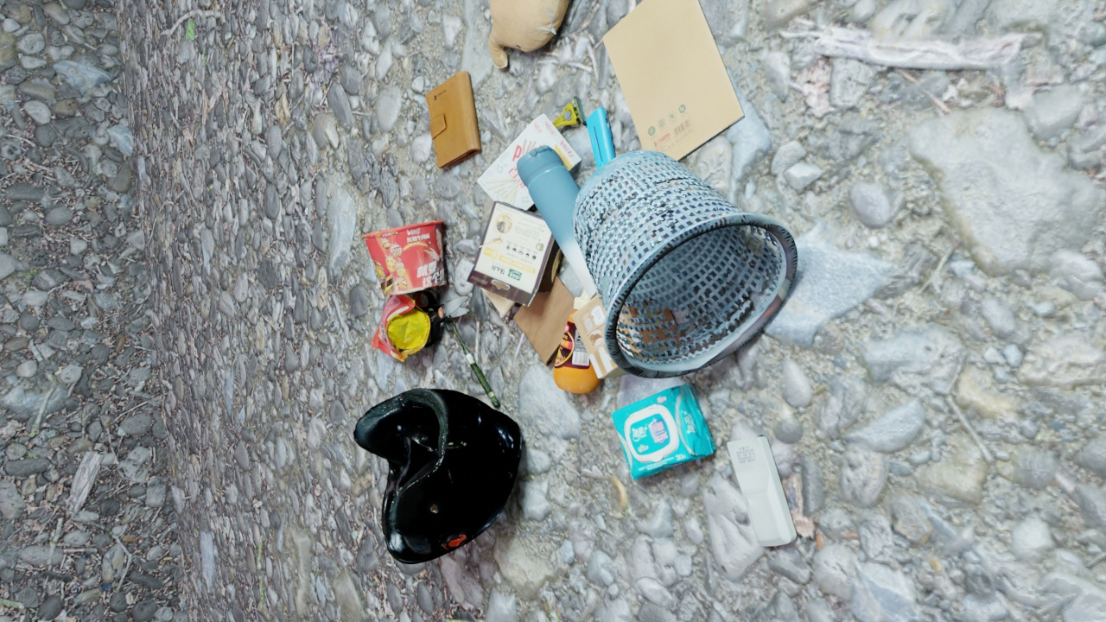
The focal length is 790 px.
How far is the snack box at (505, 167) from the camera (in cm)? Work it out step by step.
Edge pixels: (490, 197), (564, 137)
True size parallel to the image plane ≈ 13.7 cm
Size in the image = √((564 - 490)² + (197 - 137)²) = 95 px
Depth = focal length · true size / size in the image = 790 · 13.7 / 95 = 113.9 cm
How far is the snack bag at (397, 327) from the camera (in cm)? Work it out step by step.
Edge pixels: (414, 299), (393, 358)
True size parallel to the image plane ≈ 11.2 cm
Size in the image = √((414 - 393)² + (358 - 299)²) = 63 px
Depth = focal length · true size / size in the image = 790 · 11.2 / 63 = 140.4 cm
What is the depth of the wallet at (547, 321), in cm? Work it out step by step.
Edge pixels: (524, 335), (574, 295)
True size parallel to the image plane ≈ 9.4 cm
Size in the image = √((574 - 524)² + (335 - 295)²) = 64 px
Depth = focal length · true size / size in the image = 790 · 9.4 / 64 = 116.0 cm
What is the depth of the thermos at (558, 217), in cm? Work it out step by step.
Edge pixels: (520, 157), (596, 291)
True size parallel to the image plane ≈ 20.6 cm
Size in the image = √((596 - 520)² + (291 - 157)²) = 154 px
Depth = focal length · true size / size in the image = 790 · 20.6 / 154 = 105.7 cm
